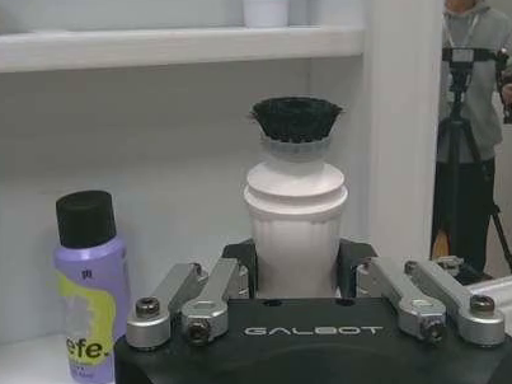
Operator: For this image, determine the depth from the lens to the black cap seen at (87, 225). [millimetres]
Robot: 309
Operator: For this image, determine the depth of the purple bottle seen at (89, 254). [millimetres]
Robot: 309
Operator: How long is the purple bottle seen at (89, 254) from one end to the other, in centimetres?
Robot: 12.3
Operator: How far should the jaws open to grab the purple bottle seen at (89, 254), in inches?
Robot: 1.6
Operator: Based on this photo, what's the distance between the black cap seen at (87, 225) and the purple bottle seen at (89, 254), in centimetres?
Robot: 1.8
